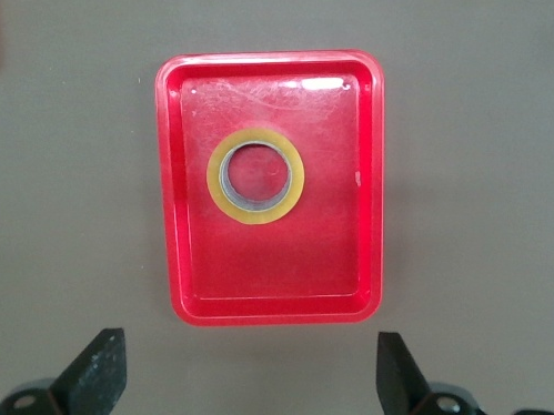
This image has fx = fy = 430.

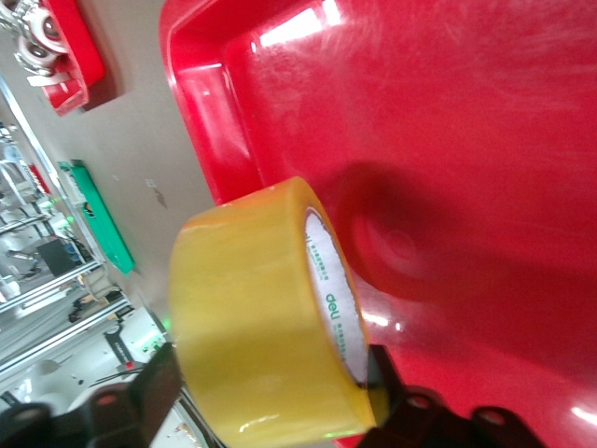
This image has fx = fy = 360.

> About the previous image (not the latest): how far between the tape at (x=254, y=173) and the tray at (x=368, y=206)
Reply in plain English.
That's roughly 5.8 in.
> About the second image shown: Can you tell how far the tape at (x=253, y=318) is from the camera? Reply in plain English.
Around 4.6 in.
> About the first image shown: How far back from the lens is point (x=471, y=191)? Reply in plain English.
Roughly 21.2 in.
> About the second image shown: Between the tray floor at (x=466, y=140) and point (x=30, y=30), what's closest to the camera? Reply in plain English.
That would be the tray floor at (x=466, y=140).
